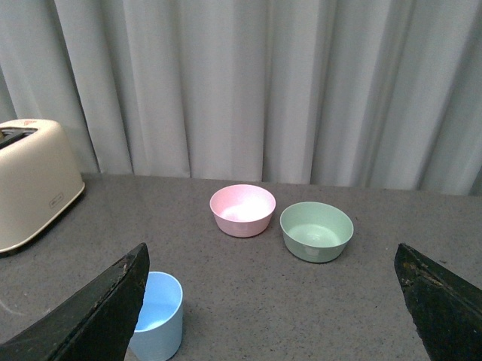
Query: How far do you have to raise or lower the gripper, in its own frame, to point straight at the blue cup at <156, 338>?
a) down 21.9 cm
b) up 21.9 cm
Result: a) down 21.9 cm
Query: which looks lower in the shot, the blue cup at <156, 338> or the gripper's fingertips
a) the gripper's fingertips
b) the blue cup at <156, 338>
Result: b) the blue cup at <156, 338>
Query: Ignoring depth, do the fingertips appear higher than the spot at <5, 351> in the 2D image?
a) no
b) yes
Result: b) yes
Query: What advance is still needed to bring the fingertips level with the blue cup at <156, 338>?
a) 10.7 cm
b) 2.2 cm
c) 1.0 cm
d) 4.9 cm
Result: a) 10.7 cm
